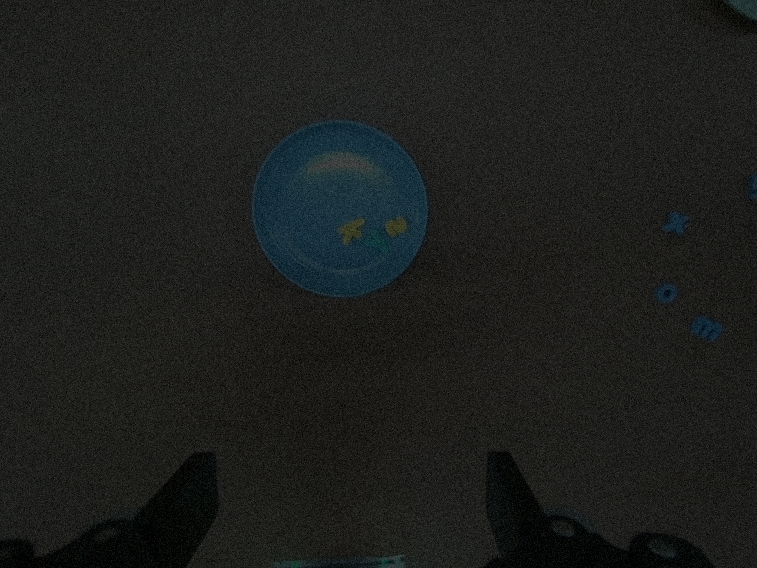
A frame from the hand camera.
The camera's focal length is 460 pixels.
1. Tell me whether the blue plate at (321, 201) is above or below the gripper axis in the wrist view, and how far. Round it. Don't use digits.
Thirteen centimetres up
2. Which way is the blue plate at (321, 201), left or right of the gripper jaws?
Left
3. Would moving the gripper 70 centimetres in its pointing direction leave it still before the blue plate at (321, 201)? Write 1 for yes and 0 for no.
0
